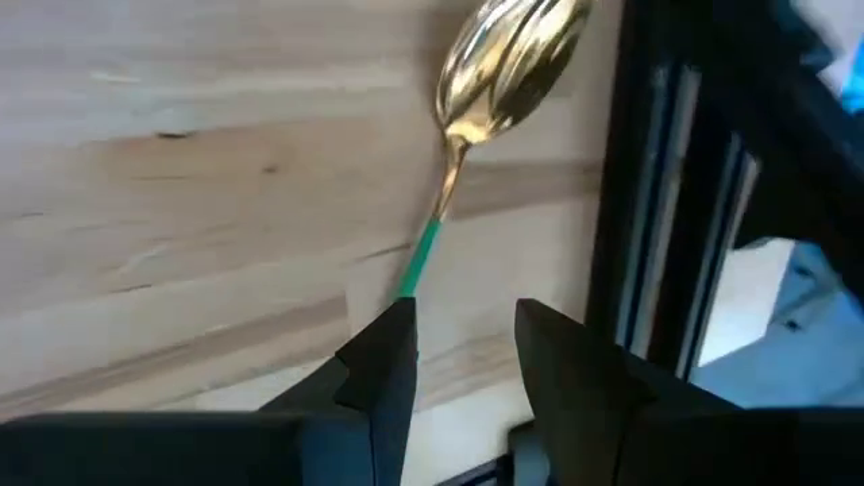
The TCP, moving up or down in the tool frame to center on the spoon, needs to go 6.6 cm up.
The lateral correction needed for the spoon is to the right.
The forward offset of the spoon from the gripper's fingertips along the approach axis is 5.9 cm.
